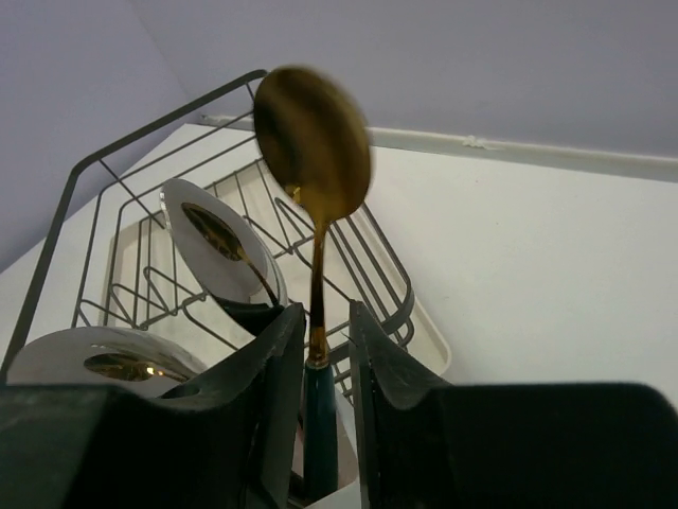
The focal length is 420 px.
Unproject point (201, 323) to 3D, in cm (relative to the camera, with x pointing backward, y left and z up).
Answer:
(-39.7, 13.2, -6.3)

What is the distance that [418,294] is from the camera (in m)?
0.37

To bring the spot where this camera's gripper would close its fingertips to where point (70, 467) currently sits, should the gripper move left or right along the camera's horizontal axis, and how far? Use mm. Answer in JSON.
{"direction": "left", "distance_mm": 19}

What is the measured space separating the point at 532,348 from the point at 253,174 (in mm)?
383

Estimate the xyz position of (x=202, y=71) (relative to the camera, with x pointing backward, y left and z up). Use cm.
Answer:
(-75.8, 25.2, 33.9)

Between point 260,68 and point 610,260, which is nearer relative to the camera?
point 610,260

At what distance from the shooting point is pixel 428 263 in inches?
15.22

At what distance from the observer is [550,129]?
44.0 cm

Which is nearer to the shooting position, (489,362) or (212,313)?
(489,362)

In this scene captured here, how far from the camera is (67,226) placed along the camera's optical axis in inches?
28.14

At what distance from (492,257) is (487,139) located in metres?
0.19

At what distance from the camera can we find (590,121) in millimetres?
408

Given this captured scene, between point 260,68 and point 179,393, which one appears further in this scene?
point 260,68

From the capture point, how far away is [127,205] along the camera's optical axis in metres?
0.69

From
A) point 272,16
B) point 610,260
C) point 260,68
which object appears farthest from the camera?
point 260,68

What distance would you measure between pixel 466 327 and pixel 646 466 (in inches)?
12.31

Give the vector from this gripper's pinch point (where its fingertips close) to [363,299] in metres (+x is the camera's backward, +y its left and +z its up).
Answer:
(-0.205, -0.024, -0.016)

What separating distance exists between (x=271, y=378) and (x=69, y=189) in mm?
455

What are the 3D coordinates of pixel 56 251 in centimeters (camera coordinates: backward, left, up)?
(-66.2, 45.5, 0.9)

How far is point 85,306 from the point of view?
0.53m

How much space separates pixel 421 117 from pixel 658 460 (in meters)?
0.54

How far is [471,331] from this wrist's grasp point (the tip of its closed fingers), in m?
0.21

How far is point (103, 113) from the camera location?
0.76 metres

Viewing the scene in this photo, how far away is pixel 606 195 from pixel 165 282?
1.464 ft

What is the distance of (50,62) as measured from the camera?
0.68 m

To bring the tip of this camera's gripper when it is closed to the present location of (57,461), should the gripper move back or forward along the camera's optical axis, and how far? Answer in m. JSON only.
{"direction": "back", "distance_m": 0.115}

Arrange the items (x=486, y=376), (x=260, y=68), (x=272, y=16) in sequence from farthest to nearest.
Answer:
(x=260, y=68)
(x=272, y=16)
(x=486, y=376)
